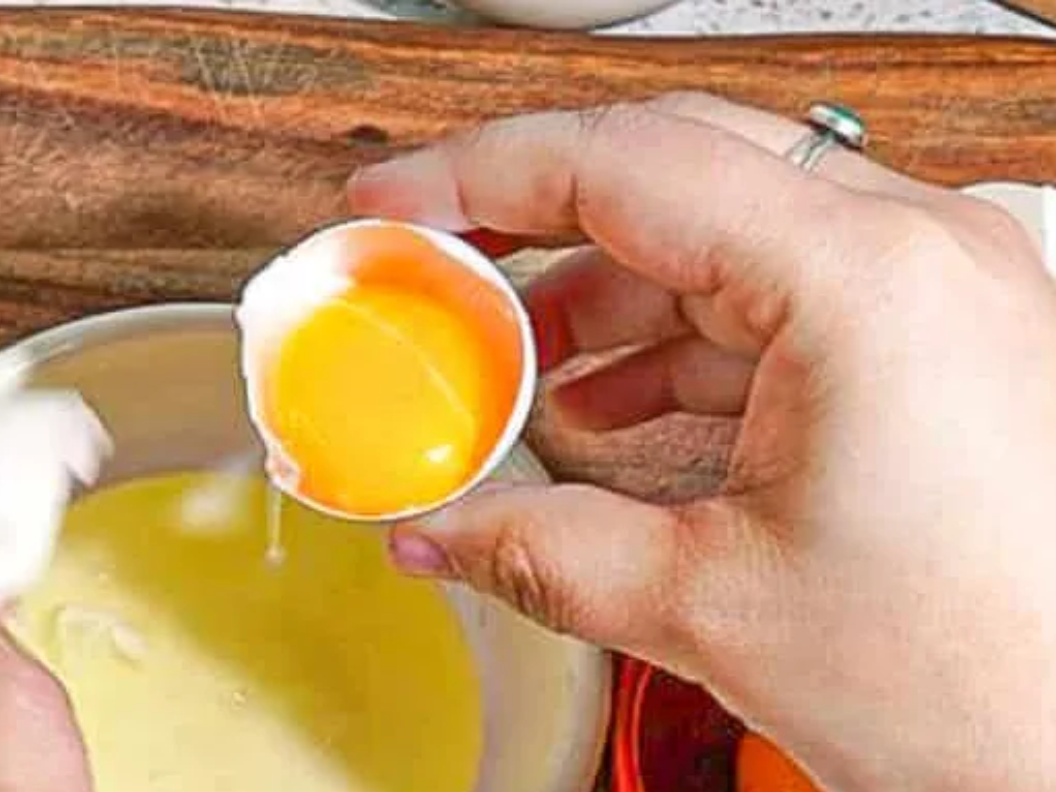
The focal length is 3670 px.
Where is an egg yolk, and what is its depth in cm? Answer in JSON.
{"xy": [387, 400], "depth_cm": 55.1}
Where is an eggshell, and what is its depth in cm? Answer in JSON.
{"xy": [342, 273], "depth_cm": 56.1}
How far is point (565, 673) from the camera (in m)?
0.556
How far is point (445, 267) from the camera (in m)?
0.555
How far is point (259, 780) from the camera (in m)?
0.587
